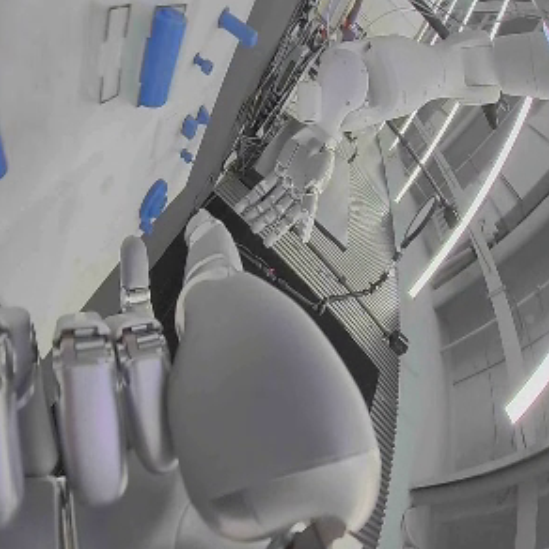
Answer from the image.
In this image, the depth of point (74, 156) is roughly 14 centimetres.
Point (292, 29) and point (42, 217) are 68 centimetres apart.
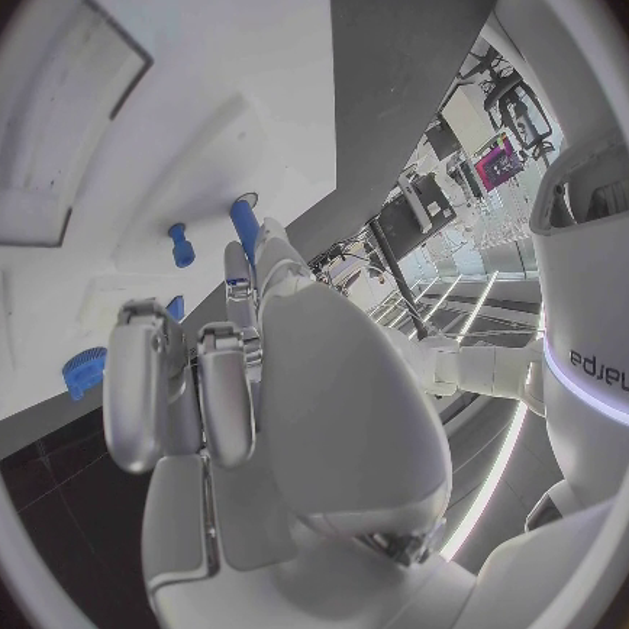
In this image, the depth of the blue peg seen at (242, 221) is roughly 12 centimetres.
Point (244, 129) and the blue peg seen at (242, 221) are 5 centimetres apart.
